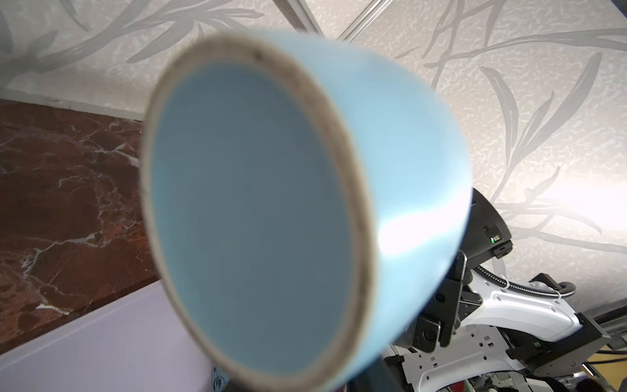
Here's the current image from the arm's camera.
So which is further, the spot at (499, 251) or the spot at (109, 216)? -> spot at (109, 216)
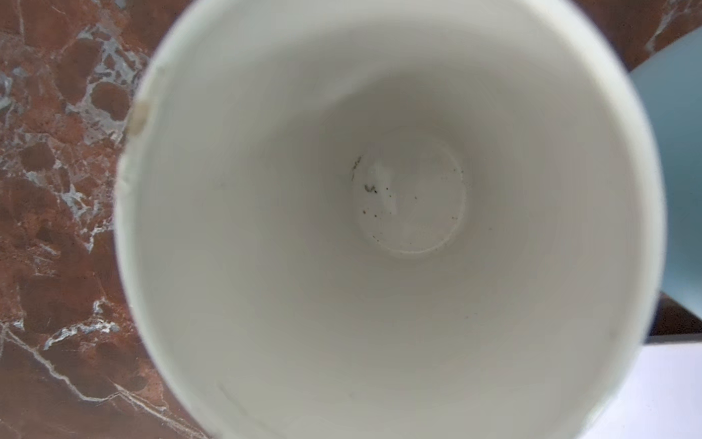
So which is further, the spot at (1, 318) or the spot at (688, 52)? -> spot at (1, 318)
